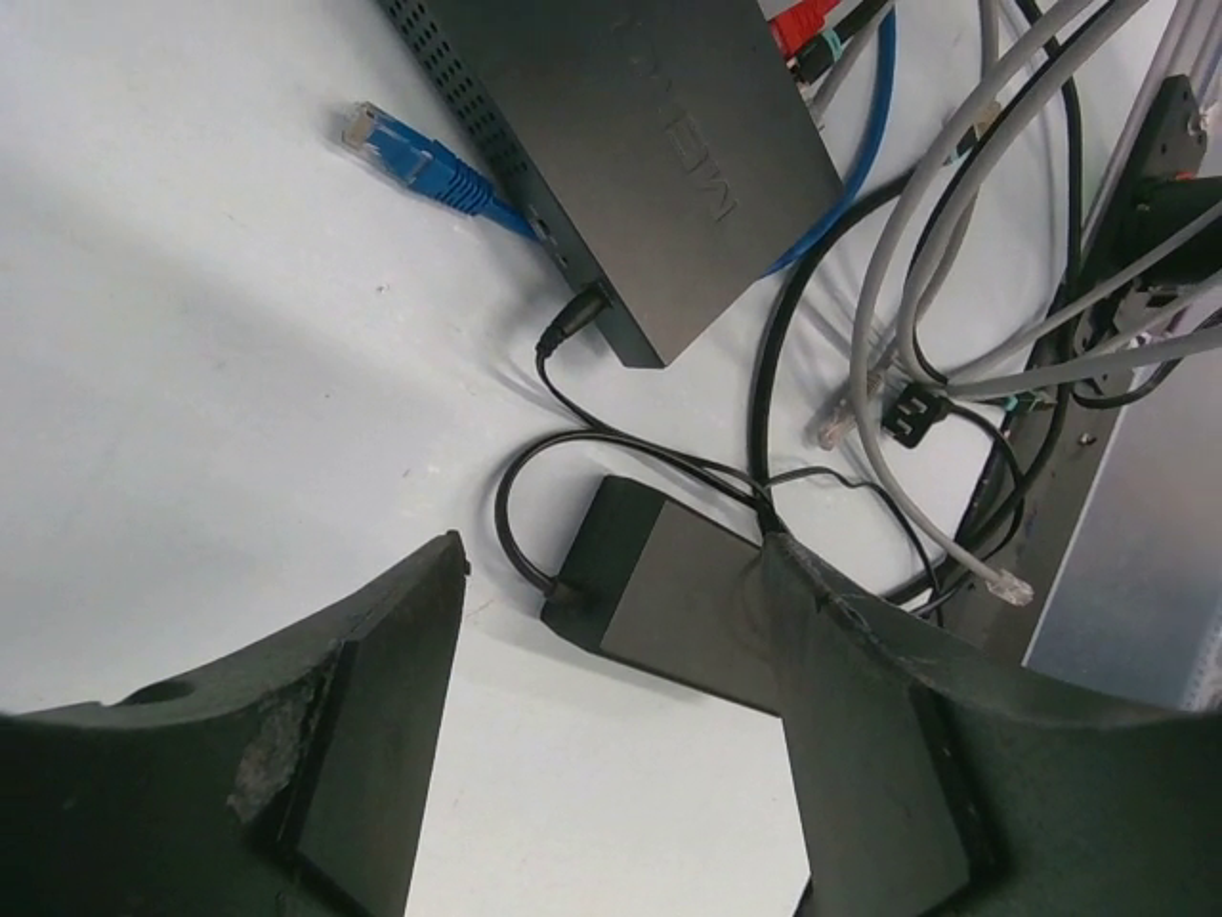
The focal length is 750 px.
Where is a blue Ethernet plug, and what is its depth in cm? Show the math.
Pixel: (411, 157)
Opposite edges: (345, 122), (541, 233)
Apparent size = √((541 − 345)² + (233 − 122)²) = 225 px
Real size ≈ 6.1 cm
Depth = focal length × real size ÷ apparent size = 750 × 6.1 ÷ 225 = 20.3 cm
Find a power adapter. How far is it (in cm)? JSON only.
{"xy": [669, 600], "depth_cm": 25.0}
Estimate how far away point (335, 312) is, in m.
0.209
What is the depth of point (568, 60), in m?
0.206
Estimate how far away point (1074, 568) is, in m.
0.503
